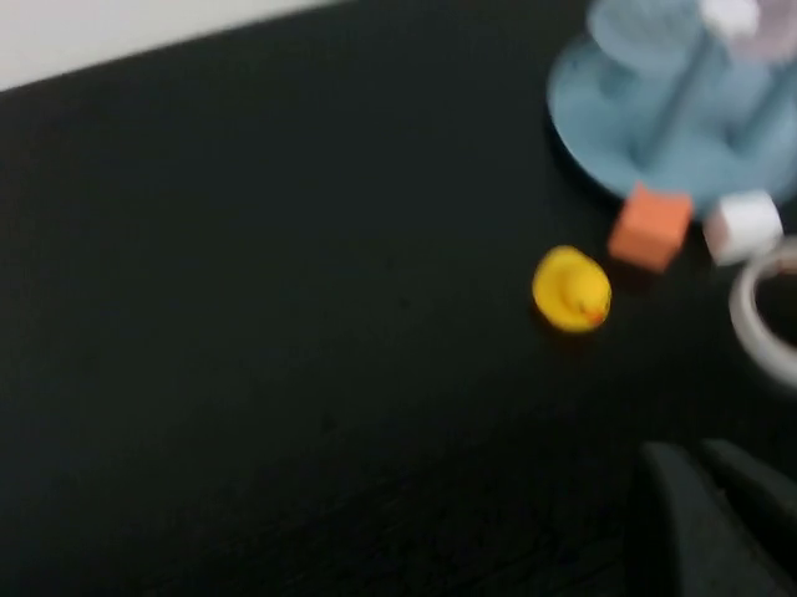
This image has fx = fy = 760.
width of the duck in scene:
0.06 metres
